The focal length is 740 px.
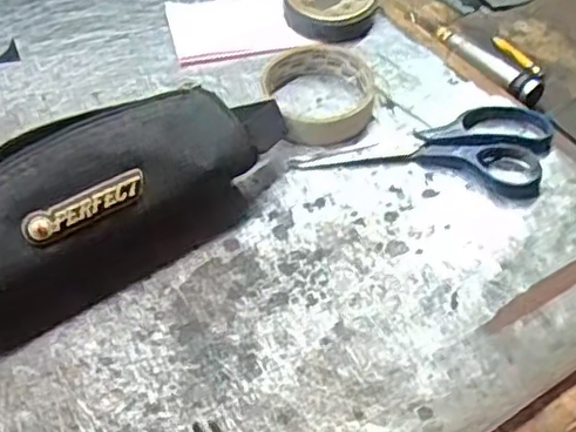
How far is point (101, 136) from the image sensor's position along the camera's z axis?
426 mm

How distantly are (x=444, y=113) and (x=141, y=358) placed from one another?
0.924ft

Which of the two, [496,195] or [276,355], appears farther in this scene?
[496,195]

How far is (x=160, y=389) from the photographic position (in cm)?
41.5

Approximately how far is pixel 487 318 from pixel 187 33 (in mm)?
335

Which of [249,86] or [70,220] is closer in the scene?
[70,220]

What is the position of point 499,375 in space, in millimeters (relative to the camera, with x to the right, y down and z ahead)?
(118, 88, 412)

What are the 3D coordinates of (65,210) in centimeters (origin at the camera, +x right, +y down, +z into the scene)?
(-12.5, -0.3, 41.3)

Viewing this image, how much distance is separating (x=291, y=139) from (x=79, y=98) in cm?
16.6

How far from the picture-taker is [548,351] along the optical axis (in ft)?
1.378

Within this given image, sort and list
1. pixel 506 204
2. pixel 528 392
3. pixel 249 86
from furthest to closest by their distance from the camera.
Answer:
pixel 249 86
pixel 506 204
pixel 528 392

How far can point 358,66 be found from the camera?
0.560 meters

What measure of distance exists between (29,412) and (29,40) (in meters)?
0.324

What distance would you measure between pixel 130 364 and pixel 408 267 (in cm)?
17.8

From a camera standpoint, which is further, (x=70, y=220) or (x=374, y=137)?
(x=374, y=137)

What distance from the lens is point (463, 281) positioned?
1.491 ft

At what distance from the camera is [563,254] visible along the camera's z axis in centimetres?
46.3

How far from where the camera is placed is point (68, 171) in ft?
1.362

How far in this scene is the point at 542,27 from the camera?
2.164 feet

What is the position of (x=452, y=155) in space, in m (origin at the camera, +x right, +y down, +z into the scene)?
(0.115, -0.042, 0.514)

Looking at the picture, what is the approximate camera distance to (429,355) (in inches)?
16.74

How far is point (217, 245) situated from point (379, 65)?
0.211 meters

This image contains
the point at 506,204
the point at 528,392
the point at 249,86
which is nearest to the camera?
the point at 528,392
